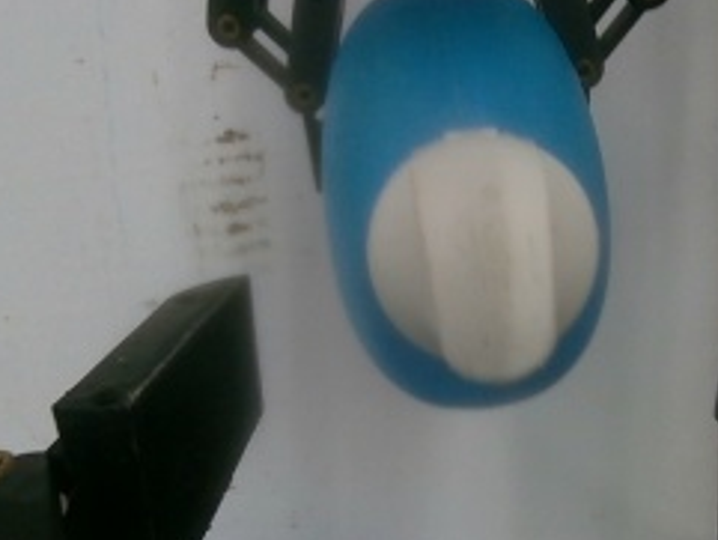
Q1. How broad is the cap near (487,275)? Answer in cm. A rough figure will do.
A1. 3 cm

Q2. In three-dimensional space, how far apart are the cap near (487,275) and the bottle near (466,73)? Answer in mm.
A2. 40 mm

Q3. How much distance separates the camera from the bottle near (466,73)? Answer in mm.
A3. 108 mm

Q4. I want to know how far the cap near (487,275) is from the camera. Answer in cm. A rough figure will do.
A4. 9 cm

